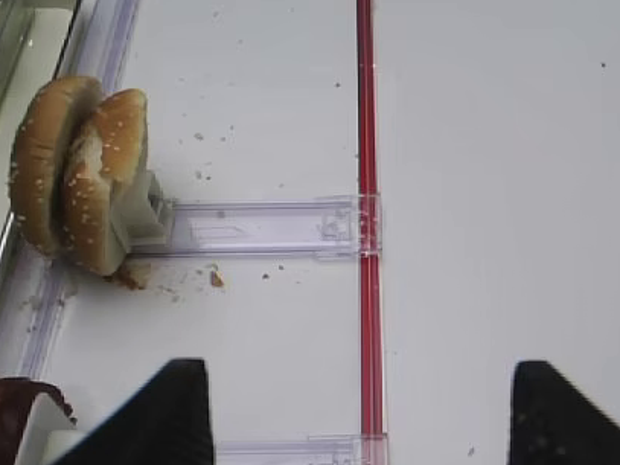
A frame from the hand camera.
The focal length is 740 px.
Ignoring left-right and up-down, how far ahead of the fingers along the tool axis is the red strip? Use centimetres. approx. 18.5 centimeters
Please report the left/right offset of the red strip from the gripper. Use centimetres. right by 0.7 centimeters
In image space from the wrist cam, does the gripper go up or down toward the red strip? down
